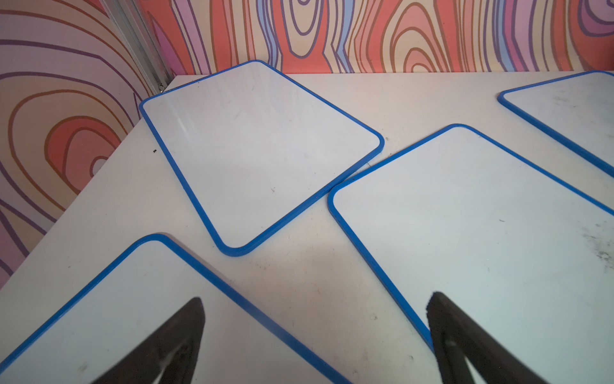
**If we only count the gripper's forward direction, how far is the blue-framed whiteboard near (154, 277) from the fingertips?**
5.9 centimeters

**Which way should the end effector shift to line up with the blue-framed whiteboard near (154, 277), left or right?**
left

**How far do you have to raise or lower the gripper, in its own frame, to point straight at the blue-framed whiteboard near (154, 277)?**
4.8 centimeters down

